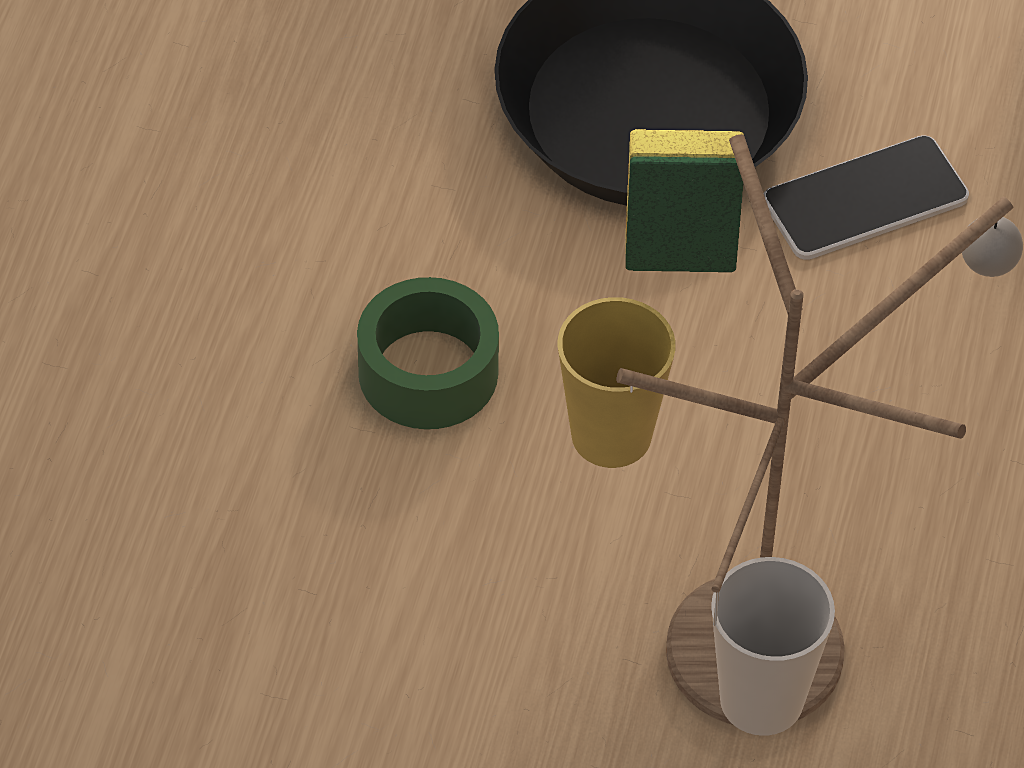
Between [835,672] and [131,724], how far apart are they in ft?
1.596

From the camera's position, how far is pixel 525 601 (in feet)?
8.817

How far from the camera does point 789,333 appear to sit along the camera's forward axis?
2.360m

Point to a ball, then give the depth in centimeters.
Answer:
[995, 250], 243.5 centimeters

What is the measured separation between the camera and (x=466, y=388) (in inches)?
108.22

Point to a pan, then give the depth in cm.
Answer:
(645, 79), 297.1 cm

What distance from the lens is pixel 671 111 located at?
2.952 metres

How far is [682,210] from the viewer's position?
242.4 cm

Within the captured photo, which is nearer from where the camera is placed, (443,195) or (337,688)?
(337,688)

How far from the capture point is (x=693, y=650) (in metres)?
2.648

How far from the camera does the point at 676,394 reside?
2.409 meters

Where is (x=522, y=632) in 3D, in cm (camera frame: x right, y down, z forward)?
(0.7, 17.4, 267.2)

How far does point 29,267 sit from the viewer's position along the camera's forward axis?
285.9 cm

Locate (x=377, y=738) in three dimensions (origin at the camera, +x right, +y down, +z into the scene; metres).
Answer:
(-0.092, 0.243, 2.620)

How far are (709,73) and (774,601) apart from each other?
0.671 meters

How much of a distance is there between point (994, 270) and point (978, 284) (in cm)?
41.9

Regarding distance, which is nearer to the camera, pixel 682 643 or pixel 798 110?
pixel 682 643

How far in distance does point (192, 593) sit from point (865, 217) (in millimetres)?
597
